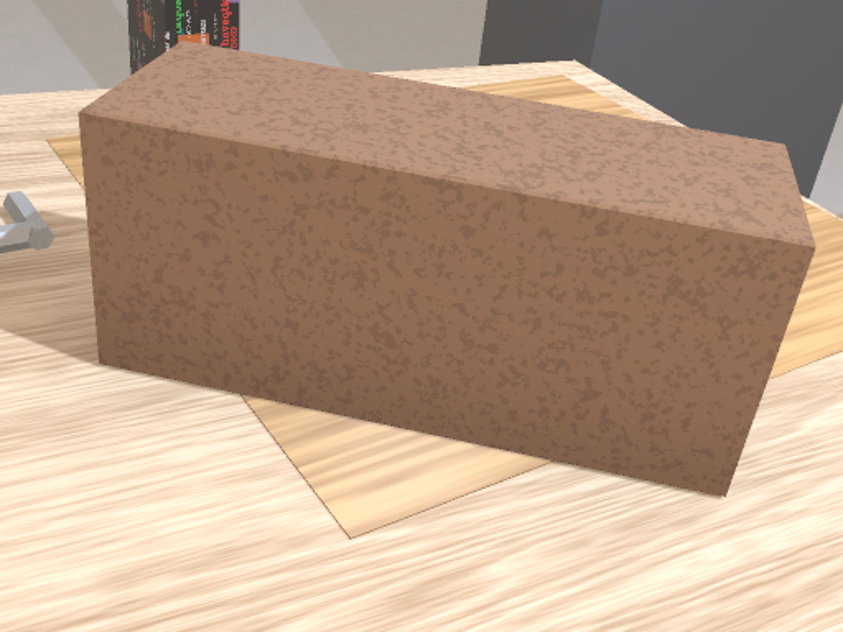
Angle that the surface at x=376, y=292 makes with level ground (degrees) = 90°
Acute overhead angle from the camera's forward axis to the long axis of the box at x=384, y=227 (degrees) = 82°
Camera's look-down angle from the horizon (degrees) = 32°
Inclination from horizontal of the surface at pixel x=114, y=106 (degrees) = 1°
